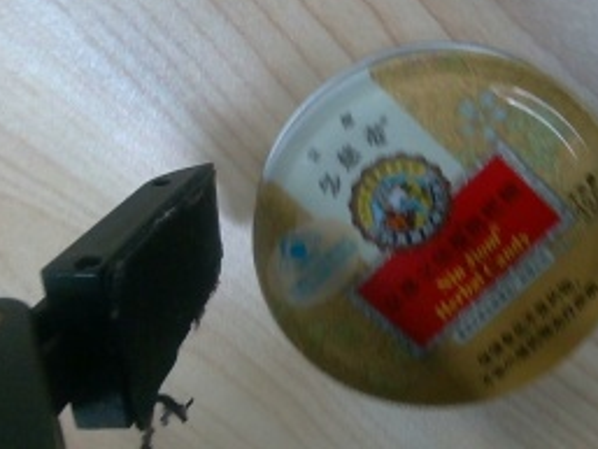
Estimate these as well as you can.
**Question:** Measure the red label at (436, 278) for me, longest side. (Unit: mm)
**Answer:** 36 mm

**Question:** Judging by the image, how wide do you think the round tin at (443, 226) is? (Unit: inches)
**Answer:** 2.7 in

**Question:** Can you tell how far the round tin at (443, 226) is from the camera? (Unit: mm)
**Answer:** 92 mm

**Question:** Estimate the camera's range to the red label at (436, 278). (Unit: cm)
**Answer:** 9.5 cm

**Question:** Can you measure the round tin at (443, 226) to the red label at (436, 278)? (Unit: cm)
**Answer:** 1.0 cm

